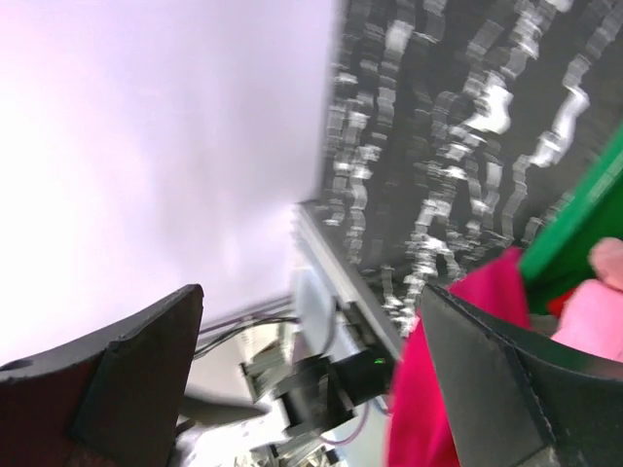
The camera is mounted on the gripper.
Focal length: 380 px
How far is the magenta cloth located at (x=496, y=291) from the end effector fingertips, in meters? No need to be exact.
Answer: Close to 0.13 m.
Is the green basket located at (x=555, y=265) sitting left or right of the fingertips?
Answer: Right, I think.
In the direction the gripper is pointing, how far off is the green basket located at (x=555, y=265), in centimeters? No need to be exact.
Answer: Around 5 cm to go.
